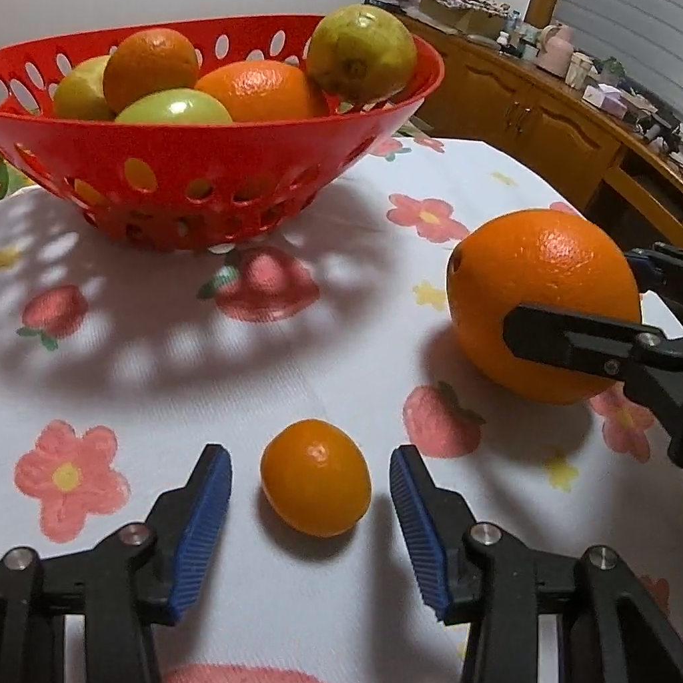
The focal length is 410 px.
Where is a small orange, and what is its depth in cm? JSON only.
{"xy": [316, 477], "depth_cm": 10.5}
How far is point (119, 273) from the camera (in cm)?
17.7
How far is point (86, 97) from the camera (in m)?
0.15
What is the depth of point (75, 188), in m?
0.13
